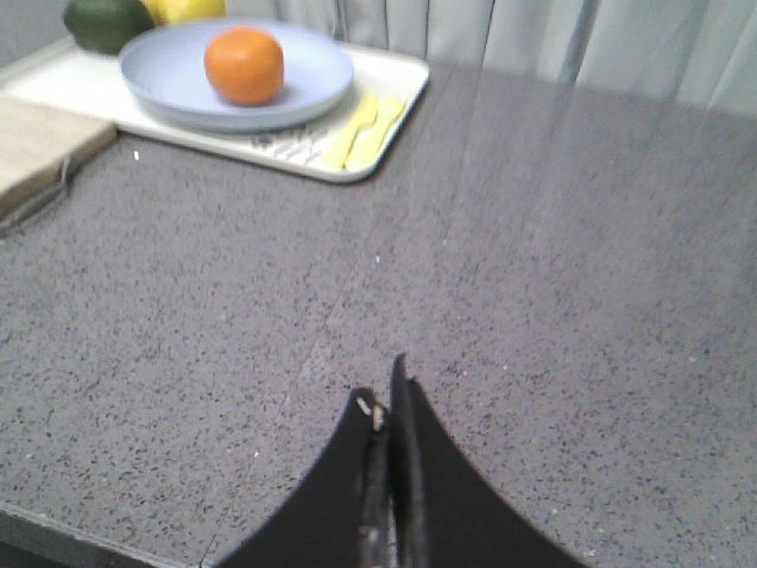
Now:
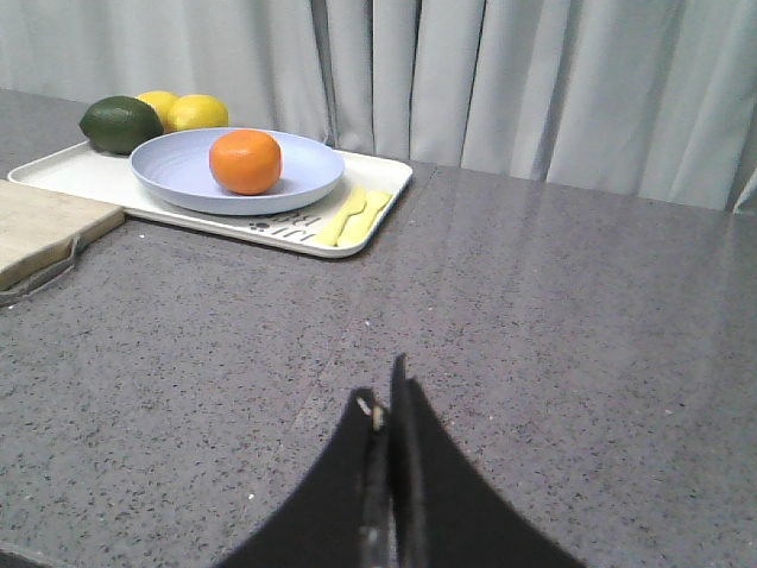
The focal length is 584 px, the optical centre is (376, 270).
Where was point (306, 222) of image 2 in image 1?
[312, 137]
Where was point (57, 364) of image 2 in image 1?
[53, 307]
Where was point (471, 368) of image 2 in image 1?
[485, 311]
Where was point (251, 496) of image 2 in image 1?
[256, 453]
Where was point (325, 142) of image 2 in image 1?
[332, 33]
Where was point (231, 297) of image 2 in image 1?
[232, 229]
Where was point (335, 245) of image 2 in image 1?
[343, 167]
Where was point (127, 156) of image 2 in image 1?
[116, 56]
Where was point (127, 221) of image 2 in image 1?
[120, 138]
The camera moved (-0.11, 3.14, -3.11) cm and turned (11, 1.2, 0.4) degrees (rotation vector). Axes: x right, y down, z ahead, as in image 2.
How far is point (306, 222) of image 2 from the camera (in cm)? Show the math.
Match in image 1: (312, 137)
Lens distortion: small
With the camera's turn undone = (312, 137) rotated by (-11, -1.2, -0.4) degrees = (301, 252)
Shift in y = 252 - 222 = 30 px
Pixels from centre = 252 - 270 = -18 px
Depth = (focal length * move down - pixels from centre * move ahead) / shift = (584 * 3.14 - (-18) * (-3.11)) / 30 = (1833.76 - 55.98) / 30 = 1777.78 / 30 = 59.3 cm
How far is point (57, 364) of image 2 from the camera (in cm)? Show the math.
Match in image 1: (53, 307)
Lens distortion: small
With the camera's turn undone = (53, 307) rotated by (-11, -1.2, -0.4) degrees = (27, 426)
Shift in y = 426 - 364 = 62 px
Pixels from centre = 426 - 270 = 156 px
Depth = (focal length * move down - pixels from centre * move ahead) / shift = (584 * 3.14 - 156 * (-3.11)) / 62 = (1833.76 - (-485.16)) / 62 = 2318.92 / 62 = 37.4 cm
